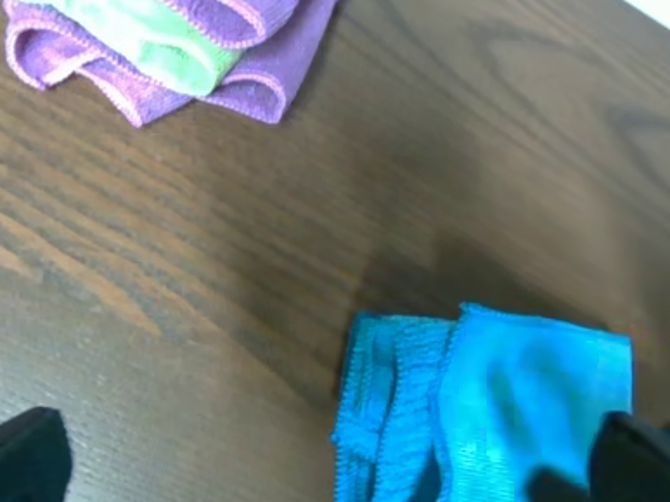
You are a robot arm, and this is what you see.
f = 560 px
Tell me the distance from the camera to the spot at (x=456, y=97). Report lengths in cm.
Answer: 33.9
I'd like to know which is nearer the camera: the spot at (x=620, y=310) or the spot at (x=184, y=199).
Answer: spot at (x=184, y=199)
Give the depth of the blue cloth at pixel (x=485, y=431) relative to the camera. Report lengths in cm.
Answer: 24.0
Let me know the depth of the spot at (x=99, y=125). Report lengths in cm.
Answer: 27.1
